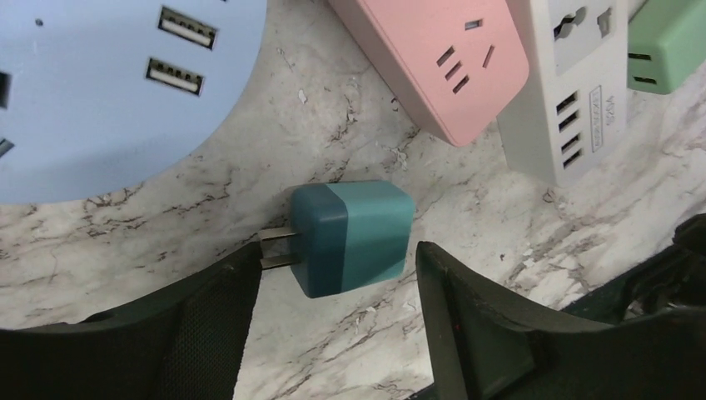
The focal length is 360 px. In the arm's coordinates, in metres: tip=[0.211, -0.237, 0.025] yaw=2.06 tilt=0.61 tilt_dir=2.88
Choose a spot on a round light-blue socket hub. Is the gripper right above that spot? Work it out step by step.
Round light-blue socket hub: at (100, 83)
Going straight down, the gripper lands at: (338, 249)
Gap right in the image ≈ -0.064 m
Gap up in the image ≈ 0.071 m
Image right, in the arm's axes = (cos(yaw), sin(yaw)) = (cos(2.06), sin(2.06)) = (-0.470, 0.883)
Image up, in the arm's axes = (-sin(yaw), cos(yaw)) = (-0.883, -0.470)
Move = gap right * image right + gap up * image up = -0.064 * (-0.470, 0.883) + 0.071 * (-0.883, -0.470) = (-0.033, -0.090) m
Goal = tip + move = (0.211, -0.237) + (-0.033, -0.090) = (0.178, -0.327) m
Distance to move = sqrt((-0.033)^2 + (-0.090)^2) = 0.096 m
Lined up (within 0.02 m)? 0.096 >= 0.02, so no
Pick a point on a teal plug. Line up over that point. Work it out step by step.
Teal plug: at (351, 237)
Going straight down, the gripper lands at: (338, 249)
Gap right in the image ≈ 0.000 m
Gap up in the image ≈ 0.013 m
Image right, in the arm's axes = (cos(yaw), sin(yaw)) = (cos(2.06), sin(2.06)) = (-0.470, 0.883)
Image up, in the arm's axes = (-sin(yaw), cos(yaw)) = (-0.883, -0.470)
Move = gap right * image right + gap up * image up = 0.000 * (-0.470, 0.883) + 0.013 * (-0.883, -0.470) = (-0.011, -0.006) m
Goal = tip + move = (0.211, -0.237) + (-0.011, -0.006) = (0.200, -0.243) m
Distance to move = sqrt((-0.011)^2 + (-0.006)^2) = 0.013 m
Lined up before the move (within 0.02 m)? 0.013 < 0.02, so yes
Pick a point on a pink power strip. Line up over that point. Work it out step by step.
Pink power strip: at (433, 58)
Going straight down, the gripper lands at: (338, 249)
Gap right in the image ≈ 0.030 m
Gap up in the image ≈ 0.073 m
Image right, in the arm's axes = (cos(yaw), sin(yaw)) = (cos(2.06), sin(2.06)) = (-0.470, 0.883)
Image up, in the arm's axes = (-sin(yaw), cos(yaw)) = (-0.883, -0.470)
Move = gap right * image right + gap up * image up = 0.030 * (-0.470, 0.883) + 0.073 * (-0.883, -0.470) = (-0.079, -0.008) m
Goal = tip + move = (0.211, -0.237) + (-0.079, -0.008) = (0.132, -0.245) m
Distance to move = sqrt((-0.079)^2 + (-0.008)^2) = 0.079 m
Lined up before the move (within 0.02 m)? 0.079 >= 0.02, so no
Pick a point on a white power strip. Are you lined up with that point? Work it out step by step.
White power strip: at (574, 92)
Going straight down, the gripper lands at: (338, 249)
Gap right in the image ≈ 0.105 m
Gap up in the image ≈ 0.059 m
Image right, in the arm's axes = (cos(yaw), sin(yaw)) = (cos(2.06), sin(2.06)) = (-0.470, 0.883)
Image up, in the arm's axes = (-sin(yaw), cos(yaw)) = (-0.883, -0.470)
Move = gap right * image right + gap up * image up = 0.105 * (-0.470, 0.883) + 0.059 * (-0.883, -0.470) = (-0.101, 0.065) m
Goal = tip + move = (0.211, -0.237) + (-0.101, 0.065) = (0.110, -0.172) m
Distance to move = sqrt((-0.101)^2 + 0.065^2) = 0.120 m
Lined up (within 0.02 m)? 0.120 >= 0.02, so no
